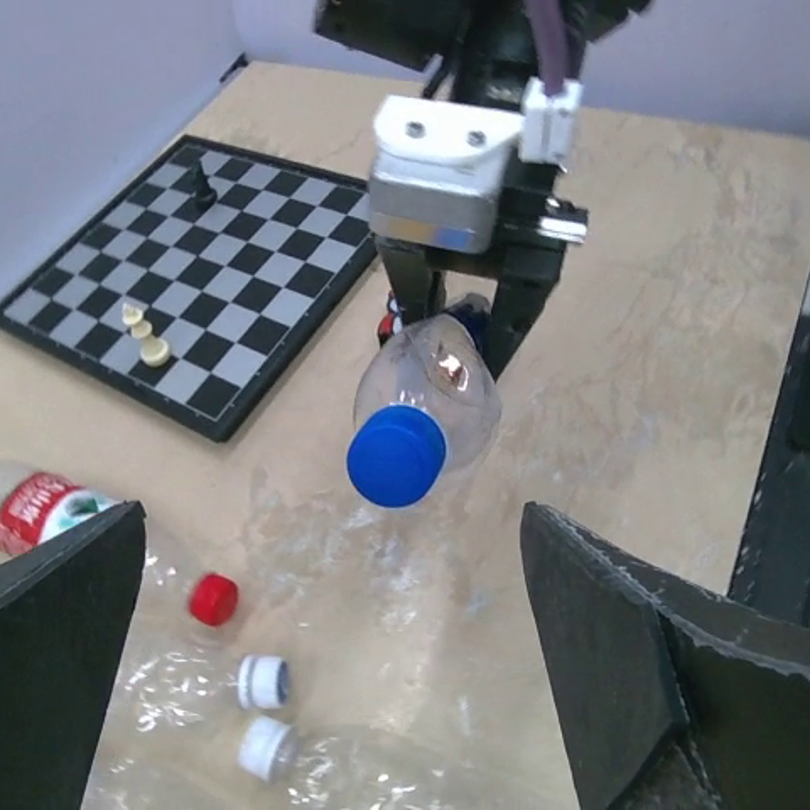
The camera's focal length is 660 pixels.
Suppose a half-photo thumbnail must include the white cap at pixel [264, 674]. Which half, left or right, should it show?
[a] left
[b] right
a
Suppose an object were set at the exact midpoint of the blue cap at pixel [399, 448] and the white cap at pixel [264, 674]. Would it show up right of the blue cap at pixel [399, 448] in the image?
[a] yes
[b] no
b
